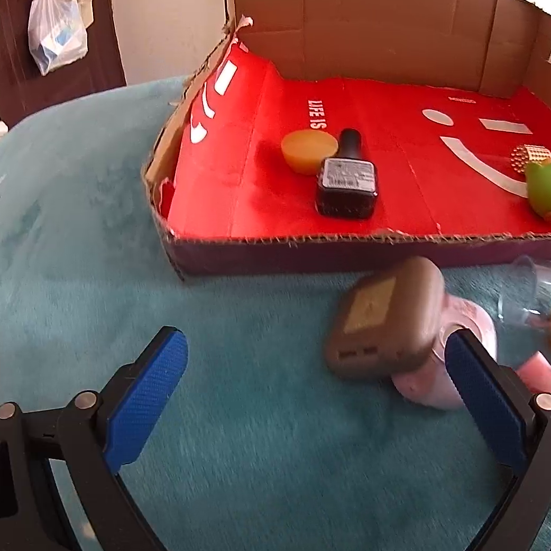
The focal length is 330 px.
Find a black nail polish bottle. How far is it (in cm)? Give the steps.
Position in the image: (348, 183)
Endpoints: (320, 171), (376, 176)
Apparent size = √((376 − 320)² + (176 − 171)²) = 56 px
Physical size ≈ 3.3 cm
Depth = focal length × physical size / apparent size = 330 × 3.3 / 56 = 19.4 cm
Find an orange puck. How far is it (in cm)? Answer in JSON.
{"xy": [308, 148], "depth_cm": 20.7}
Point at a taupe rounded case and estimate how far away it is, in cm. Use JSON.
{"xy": [384, 320], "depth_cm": 11.4}
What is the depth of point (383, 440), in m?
0.112
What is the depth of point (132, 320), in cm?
14.2
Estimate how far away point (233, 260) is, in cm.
14.4
